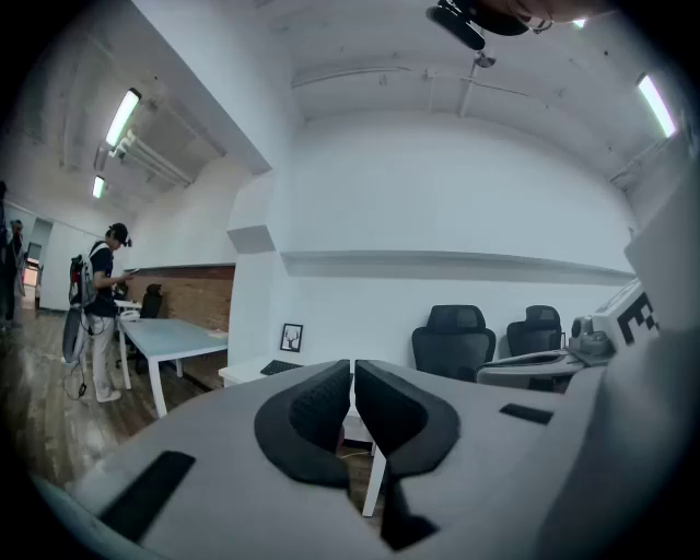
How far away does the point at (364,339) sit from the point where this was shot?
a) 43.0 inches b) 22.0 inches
a
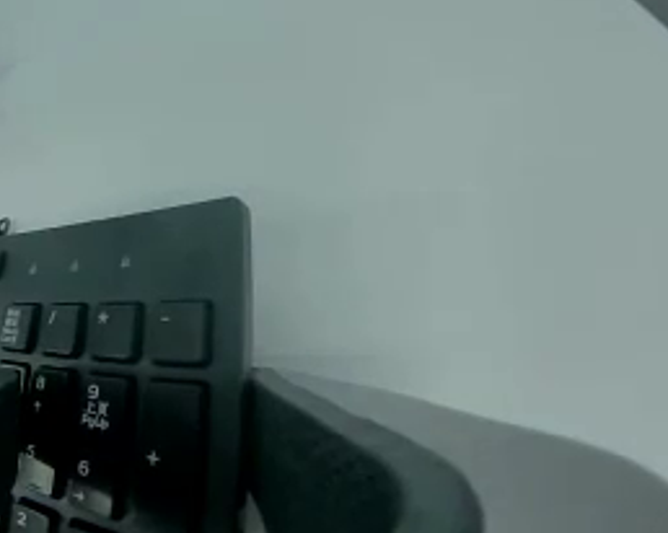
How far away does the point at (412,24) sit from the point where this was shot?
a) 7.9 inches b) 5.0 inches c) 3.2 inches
a
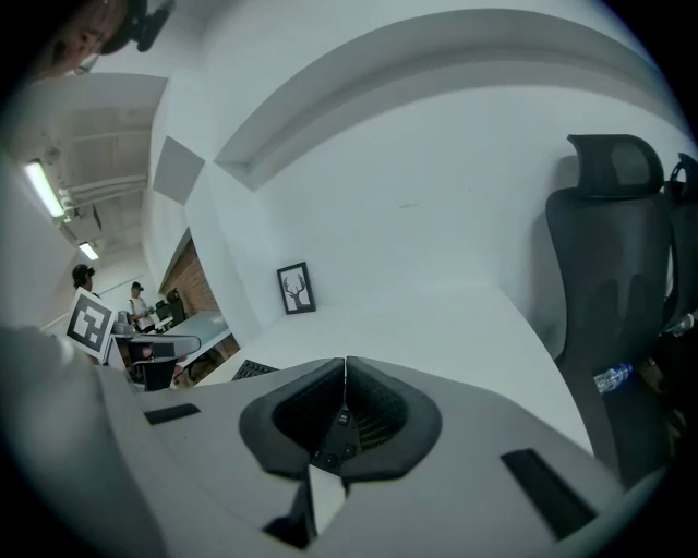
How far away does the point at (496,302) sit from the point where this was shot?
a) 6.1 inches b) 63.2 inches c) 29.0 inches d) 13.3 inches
d
